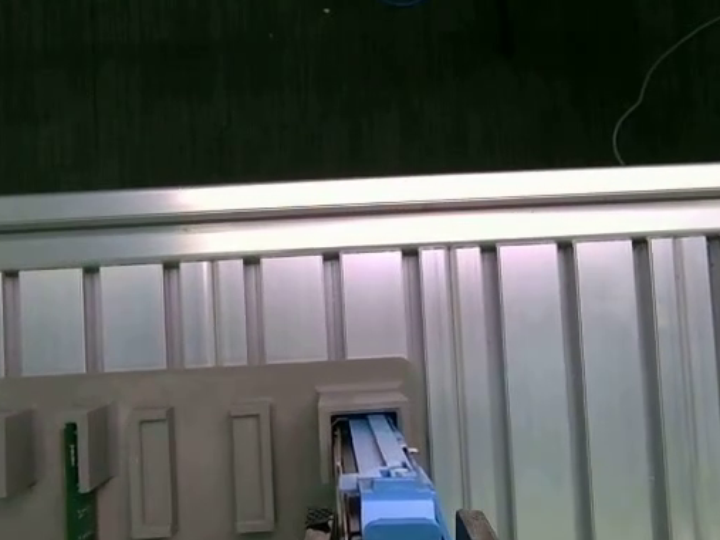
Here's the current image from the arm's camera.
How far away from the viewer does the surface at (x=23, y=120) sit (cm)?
Roughly 108.8 cm.
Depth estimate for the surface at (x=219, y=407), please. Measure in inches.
10.4 in, roughly.
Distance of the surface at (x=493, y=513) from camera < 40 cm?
Yes.
